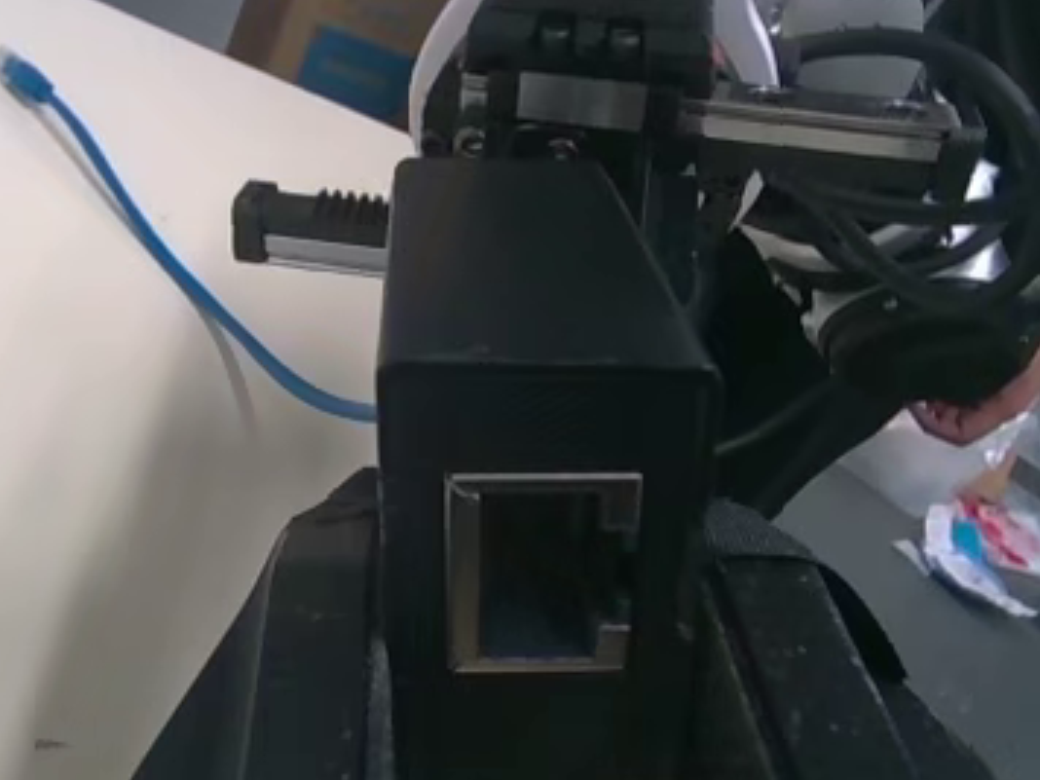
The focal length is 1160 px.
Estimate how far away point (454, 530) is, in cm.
7.2
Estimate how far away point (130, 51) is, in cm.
59.8
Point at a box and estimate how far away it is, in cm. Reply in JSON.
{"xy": [533, 588], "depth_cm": 7.3}
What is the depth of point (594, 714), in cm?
7.5
